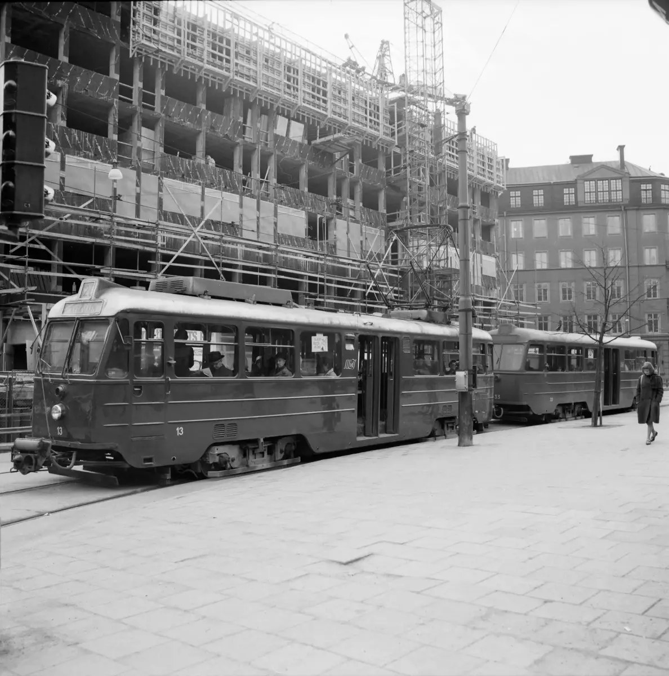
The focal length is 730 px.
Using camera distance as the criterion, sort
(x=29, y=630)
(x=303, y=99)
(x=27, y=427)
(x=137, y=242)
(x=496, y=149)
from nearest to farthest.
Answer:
(x=29, y=630) → (x=27, y=427) → (x=137, y=242) → (x=303, y=99) → (x=496, y=149)

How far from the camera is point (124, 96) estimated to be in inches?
1074

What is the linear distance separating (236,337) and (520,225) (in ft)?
202

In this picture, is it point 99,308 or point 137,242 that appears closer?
point 99,308

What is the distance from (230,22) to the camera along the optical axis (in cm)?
493

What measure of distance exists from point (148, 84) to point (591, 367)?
2007cm

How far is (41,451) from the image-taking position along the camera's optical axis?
7363 millimetres

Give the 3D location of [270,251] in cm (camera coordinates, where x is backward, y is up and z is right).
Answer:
(-2703, 319, -238)

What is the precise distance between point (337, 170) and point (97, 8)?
1269 inches

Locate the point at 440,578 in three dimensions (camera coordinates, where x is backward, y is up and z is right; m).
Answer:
(-5.58, -1.83, 0.81)

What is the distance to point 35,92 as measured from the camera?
4742 mm

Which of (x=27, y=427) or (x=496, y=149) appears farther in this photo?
(x=496, y=149)

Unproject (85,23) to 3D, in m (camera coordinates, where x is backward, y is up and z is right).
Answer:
(-25.80, 11.04, -8.74)

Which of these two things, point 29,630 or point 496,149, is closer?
point 29,630

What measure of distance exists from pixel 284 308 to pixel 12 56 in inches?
636

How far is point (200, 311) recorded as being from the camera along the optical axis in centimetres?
1149

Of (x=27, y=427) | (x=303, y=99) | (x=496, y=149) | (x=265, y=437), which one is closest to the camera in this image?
(x=265, y=437)

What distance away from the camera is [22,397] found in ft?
57.1

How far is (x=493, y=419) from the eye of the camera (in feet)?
84.0

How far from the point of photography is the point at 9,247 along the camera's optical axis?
21562mm

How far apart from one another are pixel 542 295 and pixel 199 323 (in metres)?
60.7

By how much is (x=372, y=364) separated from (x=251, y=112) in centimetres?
1917

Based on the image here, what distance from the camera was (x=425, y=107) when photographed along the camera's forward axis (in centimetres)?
3956
